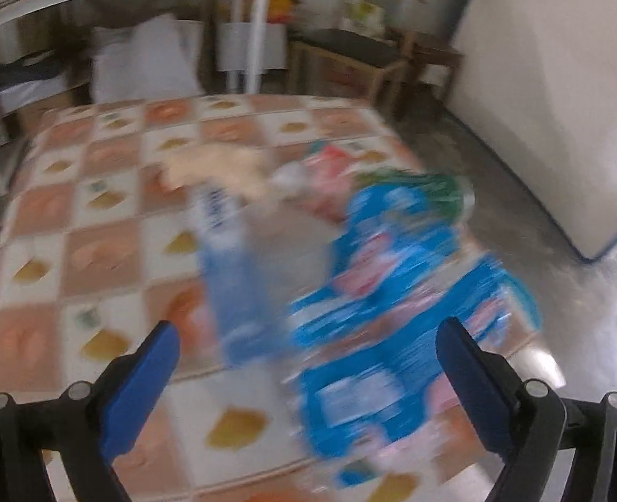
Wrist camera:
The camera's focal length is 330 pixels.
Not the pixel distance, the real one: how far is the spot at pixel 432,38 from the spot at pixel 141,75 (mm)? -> 1453 mm
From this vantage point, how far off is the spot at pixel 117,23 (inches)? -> 47.0 in
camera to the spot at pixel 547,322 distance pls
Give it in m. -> 0.899 m
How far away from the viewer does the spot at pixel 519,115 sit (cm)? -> 130.2 cm
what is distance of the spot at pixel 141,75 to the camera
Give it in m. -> 1.132 m
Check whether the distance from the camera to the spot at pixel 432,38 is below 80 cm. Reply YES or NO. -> NO
